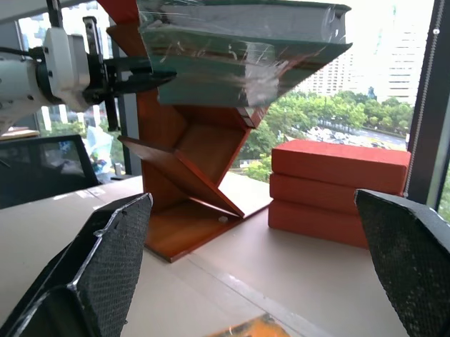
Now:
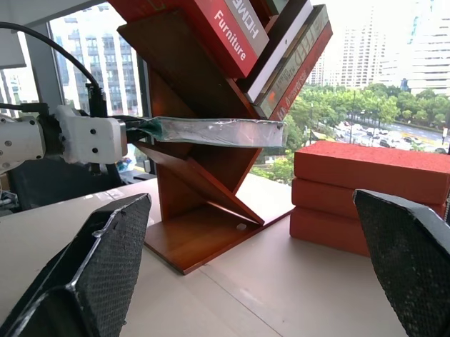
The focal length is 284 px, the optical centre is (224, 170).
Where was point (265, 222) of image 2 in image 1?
[245, 215]
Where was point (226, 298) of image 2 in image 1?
[212, 281]
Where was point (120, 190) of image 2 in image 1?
[101, 189]
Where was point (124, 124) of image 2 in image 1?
moved
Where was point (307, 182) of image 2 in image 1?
[284, 176]
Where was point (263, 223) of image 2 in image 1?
[243, 215]
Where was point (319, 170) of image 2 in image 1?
[295, 165]
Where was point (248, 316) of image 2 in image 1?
[233, 296]
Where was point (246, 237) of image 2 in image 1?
[227, 228]
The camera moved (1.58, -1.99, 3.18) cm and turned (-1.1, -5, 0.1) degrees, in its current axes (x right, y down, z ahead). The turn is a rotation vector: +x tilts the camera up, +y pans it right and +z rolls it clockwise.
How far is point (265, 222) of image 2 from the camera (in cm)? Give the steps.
Same point in image 1: (245, 215)
Lens distortion: small
Without the rotation = (245, 215) rotated by (1.1, 5, -0.1) degrees = (270, 210)
Parallax in y = 210 - 222 = -12 px
Pixels from centre = 210 - 170 = 40 px
Depth = (focal length · move down - pixels from centre · move ahead) / parallax = (284 · (-1.99) - 40 · 3.18) / (-12) = (-565.16 - 127.2) / (-12) = -692.36 / (-12) = 57.7 cm
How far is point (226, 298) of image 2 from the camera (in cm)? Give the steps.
Same point in image 1: (212, 281)
Lens distortion: small
Without the rotation = (212, 281) rotated by (1.1, 5, -0.1) degrees = (237, 275)
Parallax in y = 275 - 298 = -23 px
Pixels from centre = 275 - 170 = 105 px
Depth = (focal length · move down - pixels from centre · move ahead) / parallax = (284 · (-1.99) - 105 · 3.18) / (-23) = (-565.16 - 333.9) / (-23) = -899.06 / (-23) = 39.1 cm
